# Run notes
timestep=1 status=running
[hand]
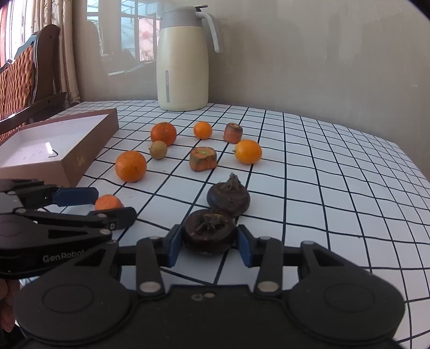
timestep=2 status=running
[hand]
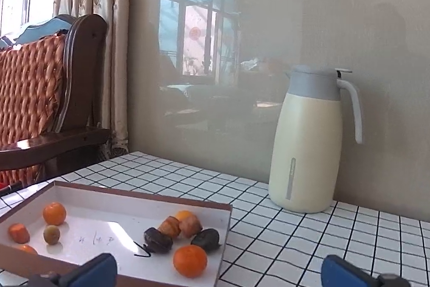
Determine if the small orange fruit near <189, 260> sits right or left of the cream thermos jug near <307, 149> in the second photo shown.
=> left
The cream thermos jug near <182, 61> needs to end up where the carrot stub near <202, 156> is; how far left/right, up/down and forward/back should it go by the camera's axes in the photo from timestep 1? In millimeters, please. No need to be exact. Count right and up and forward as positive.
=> (+52, -245, -150)
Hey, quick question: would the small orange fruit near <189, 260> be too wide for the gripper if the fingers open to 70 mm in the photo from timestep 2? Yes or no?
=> no
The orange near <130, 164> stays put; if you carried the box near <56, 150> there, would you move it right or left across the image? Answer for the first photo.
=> right
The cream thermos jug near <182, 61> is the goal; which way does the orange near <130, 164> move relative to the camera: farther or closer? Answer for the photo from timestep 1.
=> farther
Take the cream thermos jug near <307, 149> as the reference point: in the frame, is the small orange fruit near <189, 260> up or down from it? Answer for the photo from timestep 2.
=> down
